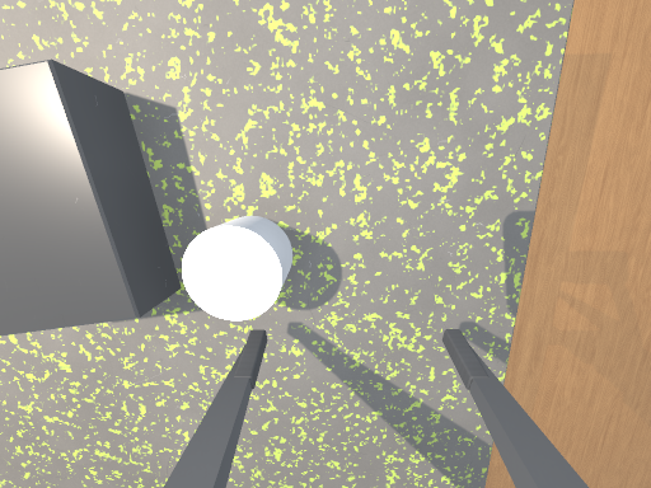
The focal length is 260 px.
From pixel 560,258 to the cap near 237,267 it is 56.5 inches.
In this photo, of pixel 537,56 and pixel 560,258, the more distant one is pixel 560,258.
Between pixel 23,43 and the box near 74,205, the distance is 3.0 inches.
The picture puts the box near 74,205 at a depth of 3.4 inches.
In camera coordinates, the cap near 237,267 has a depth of 3.6 inches.
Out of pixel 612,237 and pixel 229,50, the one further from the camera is pixel 612,237.
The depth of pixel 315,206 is 4.5 inches.
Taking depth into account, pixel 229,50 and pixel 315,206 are 2.7 inches apart.
